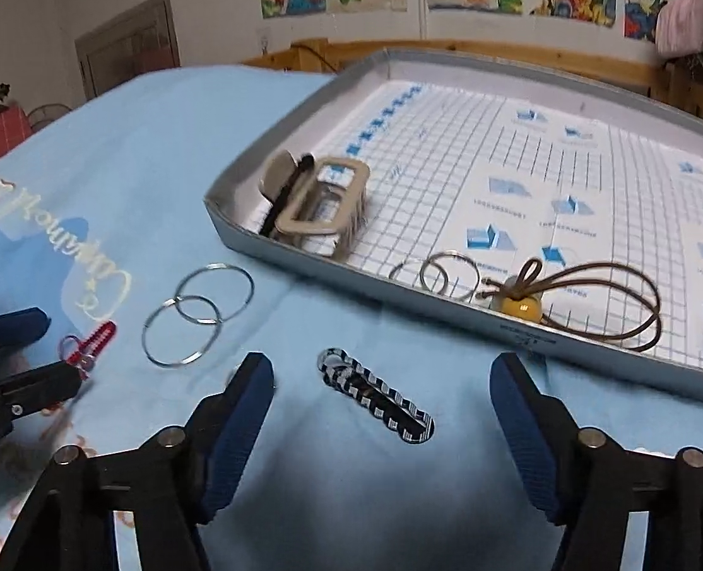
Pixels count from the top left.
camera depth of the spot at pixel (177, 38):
122.9 centimeters.
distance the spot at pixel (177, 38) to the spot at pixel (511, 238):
162.5 centimeters.
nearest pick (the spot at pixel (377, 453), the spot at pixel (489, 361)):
The spot at pixel (377, 453).
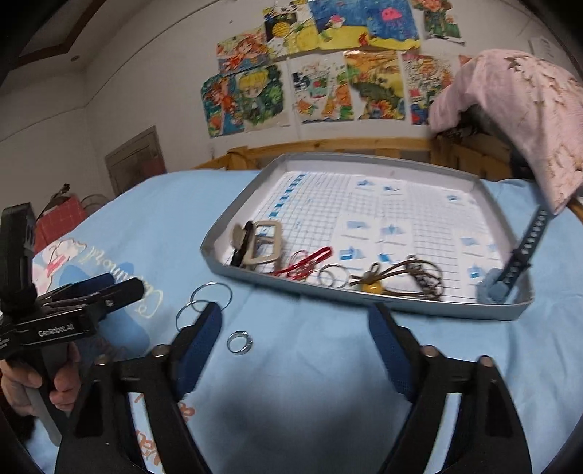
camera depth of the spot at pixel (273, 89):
92.5 centimeters.
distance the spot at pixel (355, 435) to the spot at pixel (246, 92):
130.4 centimeters.
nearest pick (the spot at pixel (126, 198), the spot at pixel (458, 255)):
The spot at pixel (458, 255).
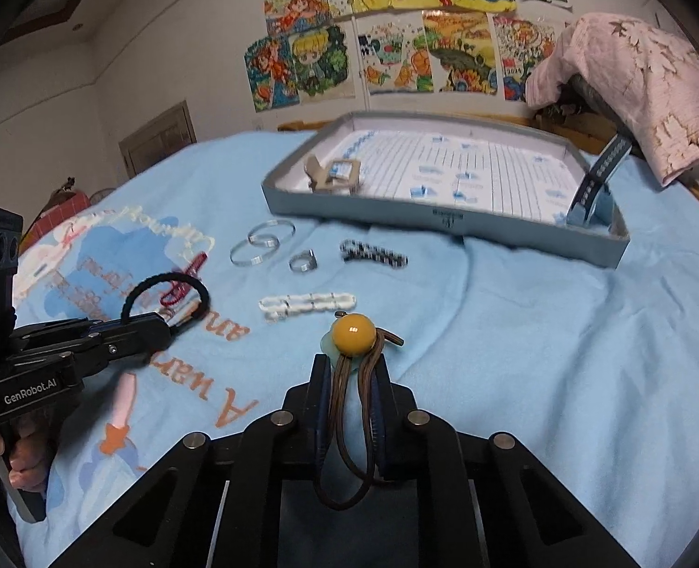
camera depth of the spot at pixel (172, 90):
115.8 centimeters.
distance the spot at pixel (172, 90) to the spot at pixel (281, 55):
78.2 centimeters.
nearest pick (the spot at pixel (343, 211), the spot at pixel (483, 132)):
The spot at pixel (343, 211).
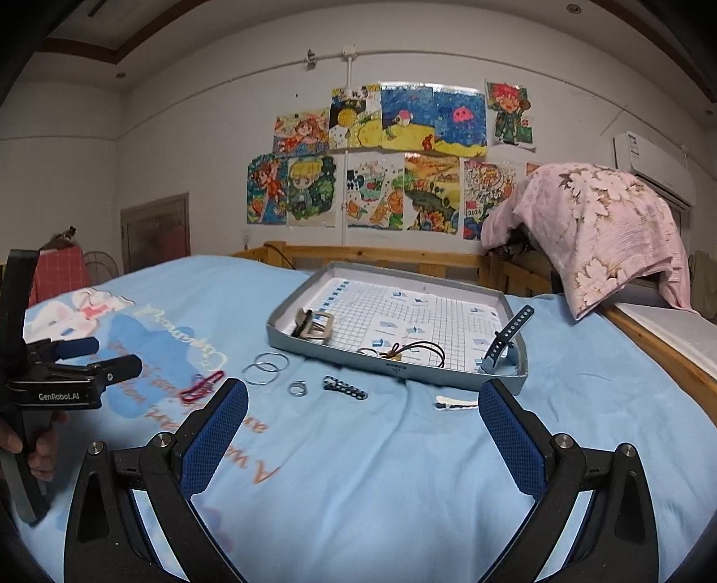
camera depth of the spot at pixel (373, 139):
112.4 centimeters.
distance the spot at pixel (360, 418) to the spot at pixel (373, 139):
123.5 centimeters.
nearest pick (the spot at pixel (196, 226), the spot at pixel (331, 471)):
The spot at pixel (331, 471).
